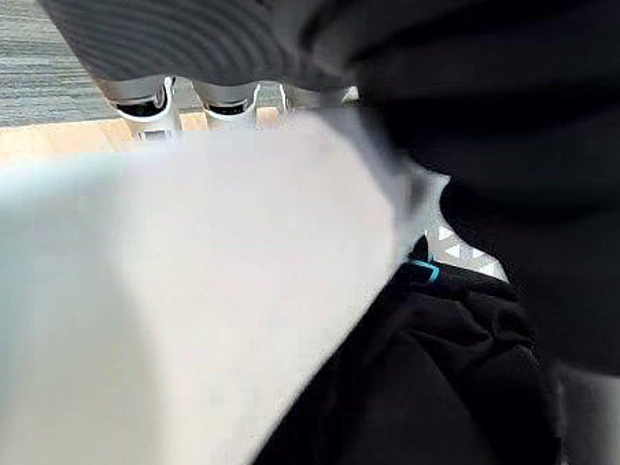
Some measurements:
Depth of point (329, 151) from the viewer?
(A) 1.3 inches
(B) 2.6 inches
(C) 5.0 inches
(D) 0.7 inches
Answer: (B) 2.6 inches
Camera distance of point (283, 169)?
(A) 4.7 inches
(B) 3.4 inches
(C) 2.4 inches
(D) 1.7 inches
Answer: (C) 2.4 inches
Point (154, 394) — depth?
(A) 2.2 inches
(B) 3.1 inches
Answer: (A) 2.2 inches
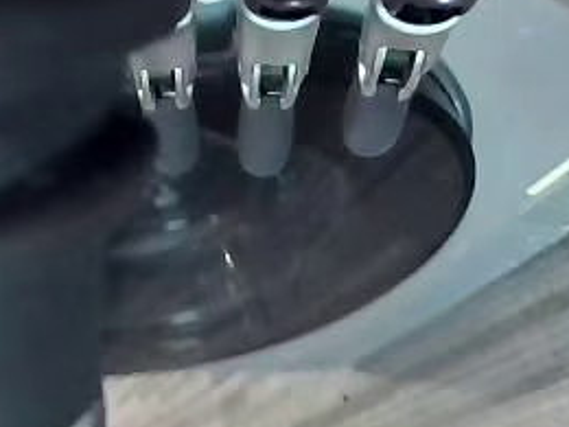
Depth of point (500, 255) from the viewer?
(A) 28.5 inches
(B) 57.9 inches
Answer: (A) 28.5 inches
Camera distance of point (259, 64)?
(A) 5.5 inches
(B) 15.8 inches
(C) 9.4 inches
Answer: (A) 5.5 inches
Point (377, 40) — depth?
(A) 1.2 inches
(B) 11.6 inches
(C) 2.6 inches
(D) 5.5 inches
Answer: (D) 5.5 inches
